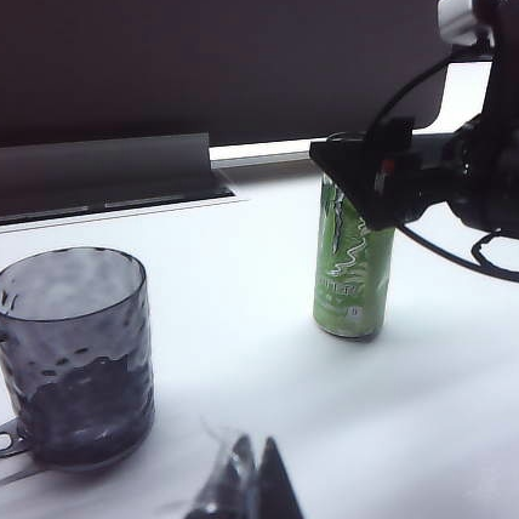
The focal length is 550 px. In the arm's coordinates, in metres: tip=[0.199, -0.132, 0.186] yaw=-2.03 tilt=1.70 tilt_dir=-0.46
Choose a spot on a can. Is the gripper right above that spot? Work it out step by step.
Can: pixel (354, 252)
Where the gripper would land: below the picture
Gap right in the picture: about 0.040 m
Gap up in the picture: about 0.276 m
Picture right, in the arm's axes = (cos(yaw), sin(yaw)) = (cos(-2.03), sin(-2.03)) = (-0.443, -0.896)
Picture up, in the arm's axes = (-sin(yaw), cos(yaw)) = (0.896, -0.443)
Move = gap right * picture right + gap up * picture up = 0.040 * (-0.443, -0.896) + 0.276 * (0.896, -0.443) = (0.230, -0.158) m
New position = tip + move = (0.199, -0.132) + (0.230, -0.158) = (0.429, -0.290) m
Length of the move = sqrt(0.230^2 + (-0.158)^2) = 0.279 m
Lined up (within 0.02 m)? 0.279 >= 0.02, so no
